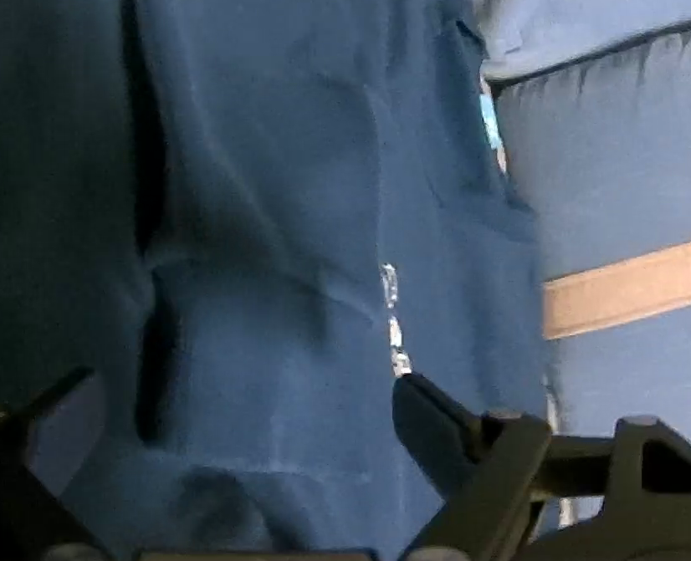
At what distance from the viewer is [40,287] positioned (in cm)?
15.1

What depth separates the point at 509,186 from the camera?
1.382 feet

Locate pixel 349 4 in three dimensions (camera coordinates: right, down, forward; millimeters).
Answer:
(5, -147, 311)

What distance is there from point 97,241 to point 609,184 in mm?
372

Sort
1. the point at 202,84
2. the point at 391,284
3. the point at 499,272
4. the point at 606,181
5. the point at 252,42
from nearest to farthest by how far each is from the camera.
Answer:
the point at 202,84 → the point at 252,42 → the point at 391,284 → the point at 499,272 → the point at 606,181

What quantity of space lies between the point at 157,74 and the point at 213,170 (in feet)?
0.138

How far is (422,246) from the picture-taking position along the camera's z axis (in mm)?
332

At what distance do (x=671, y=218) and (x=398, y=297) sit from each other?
238 millimetres

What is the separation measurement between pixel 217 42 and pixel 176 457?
15.5cm

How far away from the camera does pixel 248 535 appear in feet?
0.599

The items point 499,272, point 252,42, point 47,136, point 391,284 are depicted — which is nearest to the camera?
point 47,136

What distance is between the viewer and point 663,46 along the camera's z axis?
41.5cm

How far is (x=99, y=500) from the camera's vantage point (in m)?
0.149

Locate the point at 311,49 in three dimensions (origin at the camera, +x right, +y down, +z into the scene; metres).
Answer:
(-0.014, -0.106, 0.274)

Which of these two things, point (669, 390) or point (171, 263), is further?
point (669, 390)

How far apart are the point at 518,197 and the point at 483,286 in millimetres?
89

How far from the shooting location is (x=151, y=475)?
164 mm

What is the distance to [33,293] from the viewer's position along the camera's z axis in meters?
0.149

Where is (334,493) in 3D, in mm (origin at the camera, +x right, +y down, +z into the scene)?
(-2, 77, 215)

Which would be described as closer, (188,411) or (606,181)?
(188,411)

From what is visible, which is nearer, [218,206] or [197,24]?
[218,206]

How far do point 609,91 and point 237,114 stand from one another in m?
0.326

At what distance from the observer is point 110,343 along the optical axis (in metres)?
0.165
